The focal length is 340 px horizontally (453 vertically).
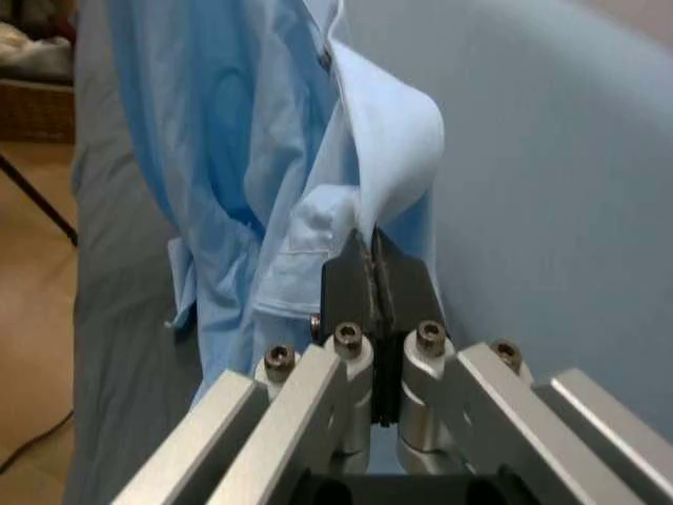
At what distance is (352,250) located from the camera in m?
0.132

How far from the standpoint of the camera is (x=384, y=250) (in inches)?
5.11

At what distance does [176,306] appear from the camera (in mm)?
485

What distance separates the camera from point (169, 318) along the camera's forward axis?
18.78 inches

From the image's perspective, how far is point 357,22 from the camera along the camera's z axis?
782mm

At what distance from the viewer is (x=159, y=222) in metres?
0.567
